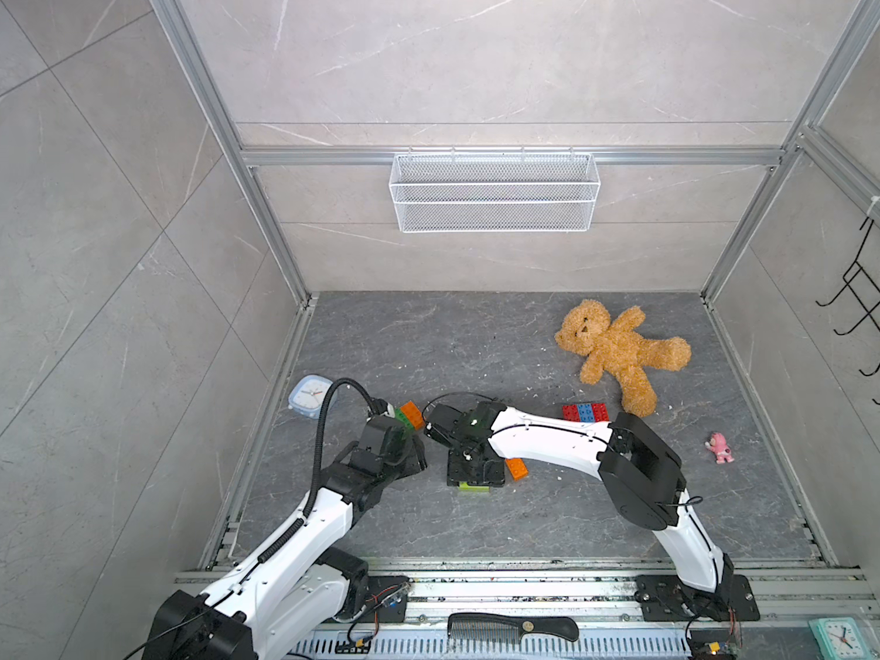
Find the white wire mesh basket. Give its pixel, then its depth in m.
(552, 197), 0.900 m
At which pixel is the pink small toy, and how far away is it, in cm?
(716, 442), 91.6 cm
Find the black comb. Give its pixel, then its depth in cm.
(462, 623), 72.7 cm
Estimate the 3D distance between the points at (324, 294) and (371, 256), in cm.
19.6
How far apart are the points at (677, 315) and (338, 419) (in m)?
0.932
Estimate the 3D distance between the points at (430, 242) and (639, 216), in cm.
54.0
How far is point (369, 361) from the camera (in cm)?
108.6
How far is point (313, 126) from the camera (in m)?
0.900
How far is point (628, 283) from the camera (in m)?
1.239
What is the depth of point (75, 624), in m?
0.589
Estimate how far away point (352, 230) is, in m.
1.101
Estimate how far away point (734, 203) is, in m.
1.048
